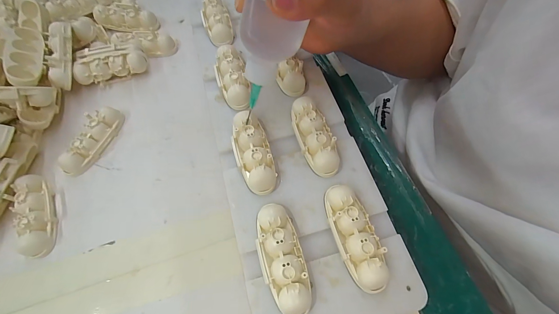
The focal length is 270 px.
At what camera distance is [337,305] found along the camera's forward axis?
0.150 metres

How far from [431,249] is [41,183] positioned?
0.288 m

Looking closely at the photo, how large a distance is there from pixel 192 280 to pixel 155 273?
0.026 metres

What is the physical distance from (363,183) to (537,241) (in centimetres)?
10.8

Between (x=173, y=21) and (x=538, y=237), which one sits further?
(x=173, y=21)

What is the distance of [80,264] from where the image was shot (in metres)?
0.182

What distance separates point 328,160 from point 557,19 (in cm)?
14.4

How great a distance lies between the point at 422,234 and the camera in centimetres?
18.6

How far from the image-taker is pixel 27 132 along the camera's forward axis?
22.0 cm

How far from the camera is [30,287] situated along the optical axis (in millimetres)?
176

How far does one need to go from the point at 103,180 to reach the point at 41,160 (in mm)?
60

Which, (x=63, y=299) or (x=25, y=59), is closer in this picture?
(x=63, y=299)

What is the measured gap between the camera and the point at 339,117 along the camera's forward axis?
209 mm

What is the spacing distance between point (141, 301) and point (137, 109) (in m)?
0.160

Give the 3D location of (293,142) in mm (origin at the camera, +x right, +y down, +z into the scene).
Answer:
(11, -11, 202)

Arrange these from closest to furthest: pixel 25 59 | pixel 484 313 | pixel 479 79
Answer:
1. pixel 484 313
2. pixel 479 79
3. pixel 25 59

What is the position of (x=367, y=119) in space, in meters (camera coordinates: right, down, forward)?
(0.076, -0.033, 0.230)

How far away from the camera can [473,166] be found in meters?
0.201

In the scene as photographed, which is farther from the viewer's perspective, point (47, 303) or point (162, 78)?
point (162, 78)

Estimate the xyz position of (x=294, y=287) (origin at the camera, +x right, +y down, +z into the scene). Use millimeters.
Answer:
(8, 70, 143)

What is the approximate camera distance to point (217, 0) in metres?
0.253

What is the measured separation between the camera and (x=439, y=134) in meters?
0.241

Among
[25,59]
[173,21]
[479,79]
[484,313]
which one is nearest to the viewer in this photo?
[484,313]
